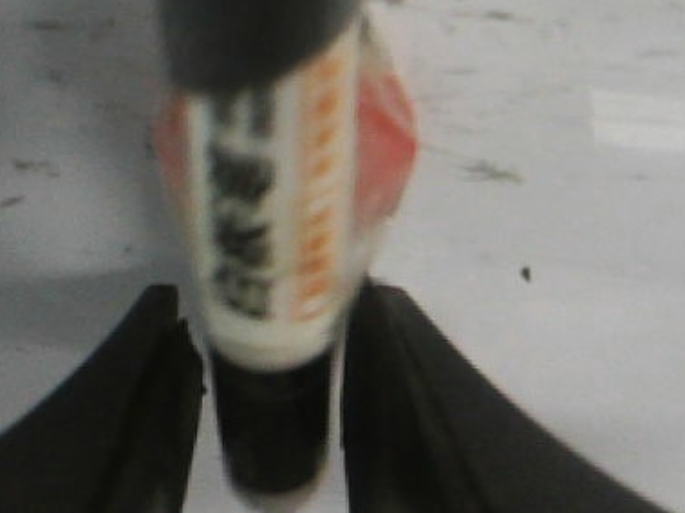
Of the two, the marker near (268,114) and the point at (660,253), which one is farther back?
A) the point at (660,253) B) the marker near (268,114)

A) the point at (660,253)

